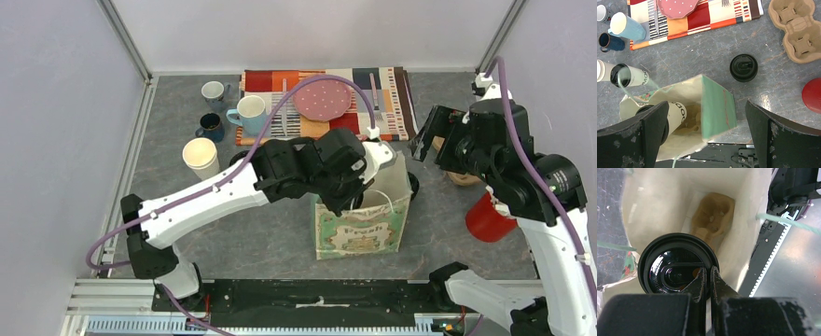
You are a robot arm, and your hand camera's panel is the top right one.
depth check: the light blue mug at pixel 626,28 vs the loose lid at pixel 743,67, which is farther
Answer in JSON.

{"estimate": "light blue mug"}

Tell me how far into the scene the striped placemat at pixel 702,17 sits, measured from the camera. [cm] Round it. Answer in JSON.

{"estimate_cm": 52}

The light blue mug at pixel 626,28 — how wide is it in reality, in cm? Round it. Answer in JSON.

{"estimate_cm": 8}

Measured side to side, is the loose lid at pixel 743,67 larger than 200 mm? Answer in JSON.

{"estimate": false}

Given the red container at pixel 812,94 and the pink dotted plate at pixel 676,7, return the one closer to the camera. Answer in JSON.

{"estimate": "red container"}

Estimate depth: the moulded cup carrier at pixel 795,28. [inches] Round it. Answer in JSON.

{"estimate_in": 15}

